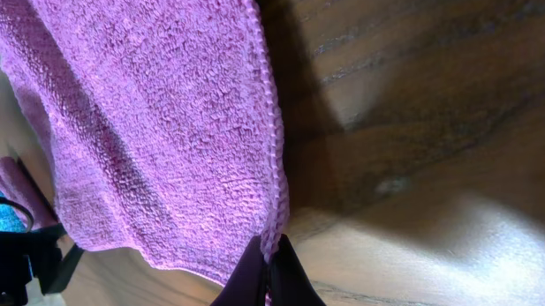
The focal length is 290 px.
What distance is the point at (92,175) from the camera at?

180 mm.

Figure out whether the point at (250,195) or the point at (510,250) is nearer the camera.

The point at (510,250).

What depth does the camera see the point at (79,79) at?

161 mm.

Say the depth of the point at (242,58).

90 mm.

distance from the point at (510,250) to the point at (92,175)?

205 mm.

what is distance between the point at (288,103) and the point at (250,195)

38 mm.

